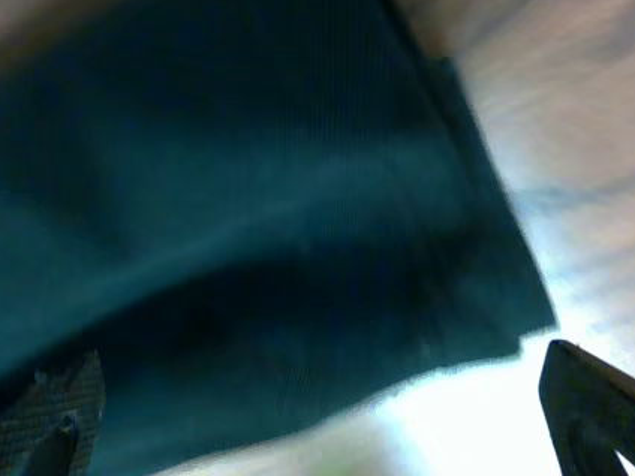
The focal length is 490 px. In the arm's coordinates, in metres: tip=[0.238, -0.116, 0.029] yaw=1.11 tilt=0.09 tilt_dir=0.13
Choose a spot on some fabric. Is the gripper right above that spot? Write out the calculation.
Fabric: pixel (204, 205)
Spot straight below the gripper: (310, 259)
Gap right in the picture ≈ -0.026 m
Gap up in the picture ≈ 0.018 m
Picture right, in the arm's axes = (cos(yaw), sin(yaw)) = (cos(1.11), sin(1.11)) = (0.445, 0.896)
Picture up, in the arm's axes = (-sin(yaw), cos(yaw)) = (-0.896, 0.445)
Move = gap right × picture right + gap up × picture up = -0.026 × (0.445, 0.896) + 0.018 × (-0.896, 0.445) = (-0.028, -0.015) m
New position = tip + move = (0.238, -0.116) + (-0.028, -0.015) = (0.210, -0.131) m
Length of the move = √((-0.028)² + (-0.015)²) = 0.032 m
Lined up (within 0.02 m)? 0.032 ≥ 0.02, so no
